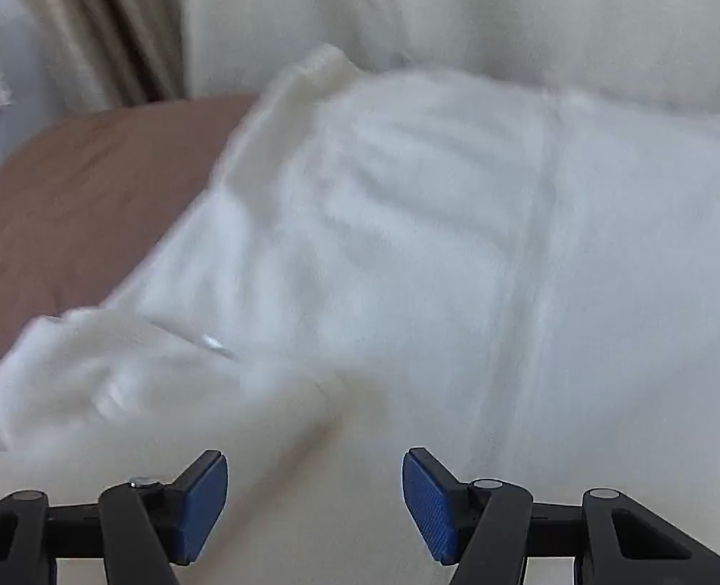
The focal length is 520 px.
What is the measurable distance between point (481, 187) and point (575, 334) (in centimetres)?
12.2

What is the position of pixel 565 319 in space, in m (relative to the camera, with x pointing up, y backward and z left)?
(-0.013, -0.270, -0.107)

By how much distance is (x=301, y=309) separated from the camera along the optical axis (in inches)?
11.62

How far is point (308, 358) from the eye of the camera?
0.902 feet

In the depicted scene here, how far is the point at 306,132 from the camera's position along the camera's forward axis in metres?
0.408

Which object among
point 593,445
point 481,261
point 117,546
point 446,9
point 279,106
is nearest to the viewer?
point 117,546

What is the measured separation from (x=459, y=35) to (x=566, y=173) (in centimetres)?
38.5

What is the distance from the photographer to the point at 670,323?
0.839 feet

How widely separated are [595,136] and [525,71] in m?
0.325

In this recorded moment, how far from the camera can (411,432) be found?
242 millimetres

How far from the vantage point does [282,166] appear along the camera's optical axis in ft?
1.267

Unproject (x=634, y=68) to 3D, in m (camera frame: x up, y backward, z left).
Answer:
(0.282, -0.576, -0.344)

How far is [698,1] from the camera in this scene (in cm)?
46.9

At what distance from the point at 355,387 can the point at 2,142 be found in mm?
1186

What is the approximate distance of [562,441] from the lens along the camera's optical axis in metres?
0.227

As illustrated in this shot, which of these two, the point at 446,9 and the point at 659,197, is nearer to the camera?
the point at 659,197

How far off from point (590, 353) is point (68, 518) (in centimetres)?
24.1

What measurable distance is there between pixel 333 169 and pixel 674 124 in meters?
0.272

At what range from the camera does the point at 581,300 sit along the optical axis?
0.276 metres

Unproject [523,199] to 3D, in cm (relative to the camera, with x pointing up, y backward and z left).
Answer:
(6.0, -33.1, -10.3)

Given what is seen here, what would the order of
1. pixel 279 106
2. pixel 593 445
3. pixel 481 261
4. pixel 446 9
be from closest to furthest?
pixel 593 445
pixel 481 261
pixel 279 106
pixel 446 9

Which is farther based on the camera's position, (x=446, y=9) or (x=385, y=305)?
(x=446, y=9)

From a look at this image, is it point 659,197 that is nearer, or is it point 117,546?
point 117,546
